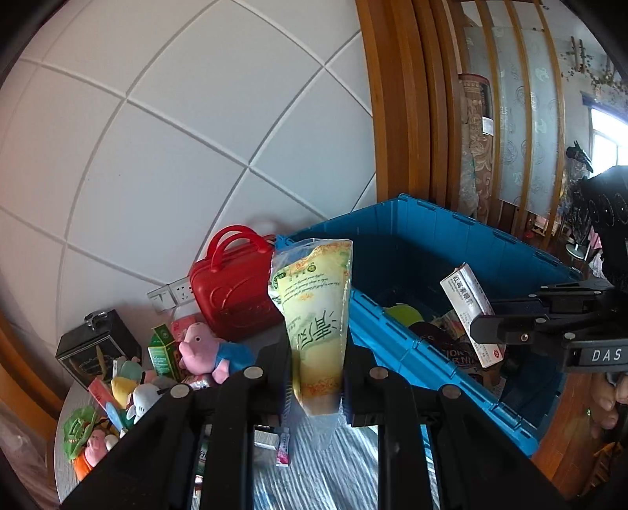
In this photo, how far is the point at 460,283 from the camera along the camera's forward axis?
13.5 centimetres

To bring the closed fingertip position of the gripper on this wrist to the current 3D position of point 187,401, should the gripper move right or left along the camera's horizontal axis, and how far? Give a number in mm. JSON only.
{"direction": "left", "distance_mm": 40}

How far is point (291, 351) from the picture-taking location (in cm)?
9.3

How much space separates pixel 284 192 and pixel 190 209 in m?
0.286

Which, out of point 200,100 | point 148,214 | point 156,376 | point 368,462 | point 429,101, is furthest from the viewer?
point 429,101

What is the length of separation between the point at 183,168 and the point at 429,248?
2.285 ft

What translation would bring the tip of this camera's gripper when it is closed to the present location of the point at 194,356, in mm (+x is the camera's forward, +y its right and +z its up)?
(313, -254, -157)

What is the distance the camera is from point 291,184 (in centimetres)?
71.4

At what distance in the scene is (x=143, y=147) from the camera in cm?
44.5

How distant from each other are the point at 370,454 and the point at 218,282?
0.512 m

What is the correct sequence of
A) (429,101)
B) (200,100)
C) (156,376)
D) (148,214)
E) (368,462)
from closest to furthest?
(368,462) < (156,376) < (200,100) < (148,214) < (429,101)

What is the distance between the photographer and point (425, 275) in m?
0.655

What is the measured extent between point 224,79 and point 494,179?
1.446m

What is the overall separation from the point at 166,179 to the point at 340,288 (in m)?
0.618

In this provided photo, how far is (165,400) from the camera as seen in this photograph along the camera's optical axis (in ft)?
0.190

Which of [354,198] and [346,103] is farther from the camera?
[354,198]

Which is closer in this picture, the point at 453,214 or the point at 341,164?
the point at 453,214

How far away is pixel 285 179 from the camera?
2.282 feet

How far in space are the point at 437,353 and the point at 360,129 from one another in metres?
0.778

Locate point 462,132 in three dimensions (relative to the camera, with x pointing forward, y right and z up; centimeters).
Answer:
(86.1, 70.9, 63.9)

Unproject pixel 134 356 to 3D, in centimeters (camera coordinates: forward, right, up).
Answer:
(56.0, -56.0, -28.1)

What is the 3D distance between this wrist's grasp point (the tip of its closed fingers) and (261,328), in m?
0.570

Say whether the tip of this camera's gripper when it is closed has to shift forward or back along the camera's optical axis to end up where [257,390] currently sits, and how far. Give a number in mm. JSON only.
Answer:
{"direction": "back", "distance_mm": 57}

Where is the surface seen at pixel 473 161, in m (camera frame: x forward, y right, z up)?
(0.943, 0.813, 0.531)

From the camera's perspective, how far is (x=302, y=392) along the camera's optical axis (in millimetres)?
90

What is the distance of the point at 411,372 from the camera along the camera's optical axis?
0.232 meters

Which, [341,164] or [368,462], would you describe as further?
[341,164]
